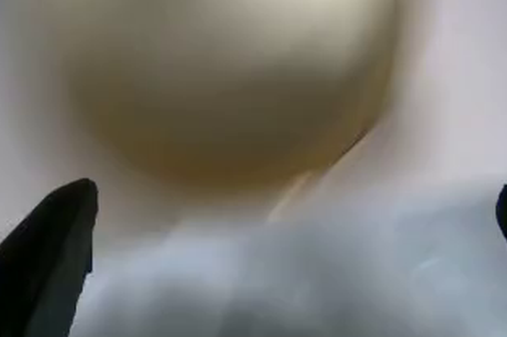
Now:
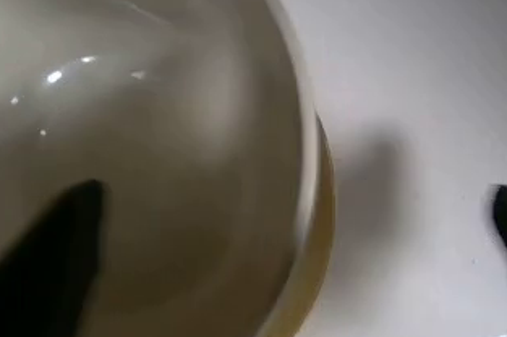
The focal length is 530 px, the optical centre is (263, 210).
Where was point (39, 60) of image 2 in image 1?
out of view
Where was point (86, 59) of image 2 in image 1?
out of view
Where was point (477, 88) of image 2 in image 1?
out of view
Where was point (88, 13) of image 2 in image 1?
out of view
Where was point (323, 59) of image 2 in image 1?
out of view
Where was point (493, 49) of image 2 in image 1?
out of view
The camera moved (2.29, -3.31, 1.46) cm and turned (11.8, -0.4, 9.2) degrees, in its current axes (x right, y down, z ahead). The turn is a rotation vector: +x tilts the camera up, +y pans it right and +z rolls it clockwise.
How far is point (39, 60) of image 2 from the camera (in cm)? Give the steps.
In image 1: out of view, so can't triangulate
Depth by eye ~ 16.0 cm
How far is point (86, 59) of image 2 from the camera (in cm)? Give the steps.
In image 1: out of view, so can't triangulate
Depth by eye ~ 16.1 cm
